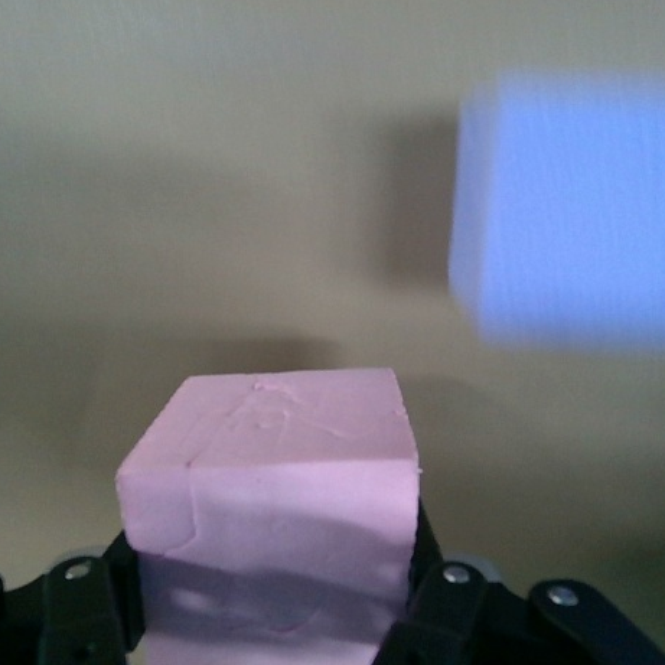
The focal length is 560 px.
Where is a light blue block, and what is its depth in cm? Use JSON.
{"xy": [599, 192], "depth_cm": 13.1}
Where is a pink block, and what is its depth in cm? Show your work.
Pixel: (269, 488)
Edge pixels: (123, 517), (416, 517)
Apparent span = 416 - 123 = 293 px
Actual span ≈ 6.0 cm
Distance = focal length × actual span / apparent span = 560 × 6.0 / 293 = 11.5 cm
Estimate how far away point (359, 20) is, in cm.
18.1
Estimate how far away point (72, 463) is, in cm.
23.5
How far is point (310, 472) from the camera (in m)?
0.11
